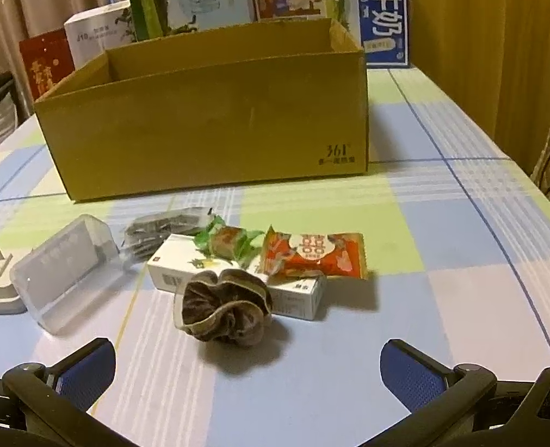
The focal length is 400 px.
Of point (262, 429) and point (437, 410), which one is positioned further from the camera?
point (262, 429)

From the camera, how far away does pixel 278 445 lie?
0.646 feet

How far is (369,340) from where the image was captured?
25.0 cm

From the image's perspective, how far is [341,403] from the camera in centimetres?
21.5

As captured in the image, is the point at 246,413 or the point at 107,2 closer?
the point at 246,413

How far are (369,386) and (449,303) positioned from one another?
90mm

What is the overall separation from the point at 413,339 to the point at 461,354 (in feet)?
0.111

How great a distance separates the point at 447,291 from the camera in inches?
10.88

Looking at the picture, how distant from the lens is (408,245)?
322mm

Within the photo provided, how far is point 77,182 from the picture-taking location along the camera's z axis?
421 millimetres

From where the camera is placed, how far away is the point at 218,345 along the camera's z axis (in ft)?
0.844

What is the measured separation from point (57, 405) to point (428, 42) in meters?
0.908

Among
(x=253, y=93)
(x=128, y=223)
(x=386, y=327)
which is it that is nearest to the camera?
(x=386, y=327)

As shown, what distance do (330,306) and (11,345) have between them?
0.820 ft

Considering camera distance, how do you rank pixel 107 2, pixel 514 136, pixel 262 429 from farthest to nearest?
1. pixel 107 2
2. pixel 514 136
3. pixel 262 429

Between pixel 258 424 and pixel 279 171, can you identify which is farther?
pixel 279 171

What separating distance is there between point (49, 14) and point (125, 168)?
1.506 m

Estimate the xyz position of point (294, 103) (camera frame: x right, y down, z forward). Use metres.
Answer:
(0.019, -0.112, 0.368)

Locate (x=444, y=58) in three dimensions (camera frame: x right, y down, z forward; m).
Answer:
(0.376, -0.365, 0.792)

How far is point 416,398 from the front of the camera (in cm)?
9.8

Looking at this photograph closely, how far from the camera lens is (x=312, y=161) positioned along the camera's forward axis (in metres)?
0.407

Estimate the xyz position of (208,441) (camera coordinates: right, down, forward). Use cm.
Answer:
(-3.5, 12.0, 20.0)

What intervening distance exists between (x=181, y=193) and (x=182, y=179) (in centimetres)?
1.7
